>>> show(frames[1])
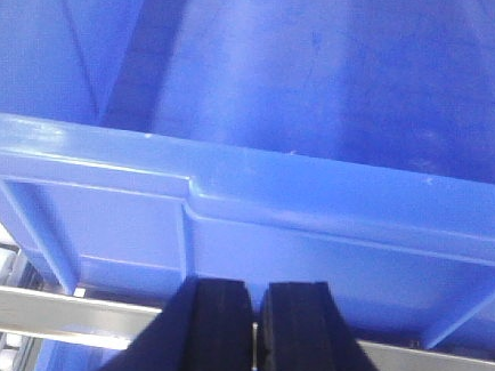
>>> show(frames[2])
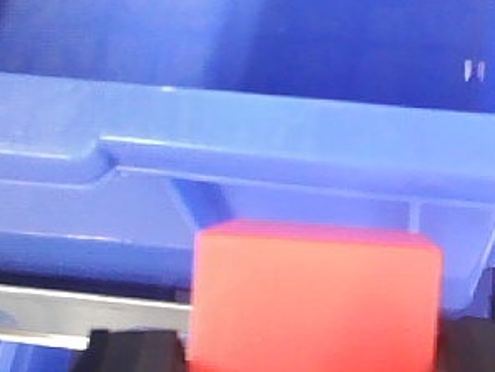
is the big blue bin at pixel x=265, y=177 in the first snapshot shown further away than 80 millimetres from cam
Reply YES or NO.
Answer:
YES
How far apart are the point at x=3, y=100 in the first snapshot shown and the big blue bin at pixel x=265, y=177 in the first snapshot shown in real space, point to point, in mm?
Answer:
Roughly 141 millimetres in a straight line.
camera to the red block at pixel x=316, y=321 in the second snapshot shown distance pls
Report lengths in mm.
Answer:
That's 108 millimetres.
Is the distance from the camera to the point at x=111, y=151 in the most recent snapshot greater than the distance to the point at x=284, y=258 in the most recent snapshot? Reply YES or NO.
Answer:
YES
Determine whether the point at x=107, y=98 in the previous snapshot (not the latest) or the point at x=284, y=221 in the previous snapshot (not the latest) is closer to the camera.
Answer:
Going with the point at x=284, y=221 in the previous snapshot (not the latest).
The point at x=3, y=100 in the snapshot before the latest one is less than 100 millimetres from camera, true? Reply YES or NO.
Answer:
NO
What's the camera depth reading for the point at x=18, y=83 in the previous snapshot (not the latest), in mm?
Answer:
Roughly 270 millimetres from the viewpoint.
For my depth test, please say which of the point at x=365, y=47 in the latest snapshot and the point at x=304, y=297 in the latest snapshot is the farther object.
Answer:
Probably the point at x=365, y=47 in the latest snapshot.
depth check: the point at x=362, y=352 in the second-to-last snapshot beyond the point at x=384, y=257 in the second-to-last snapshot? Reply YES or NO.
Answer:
NO
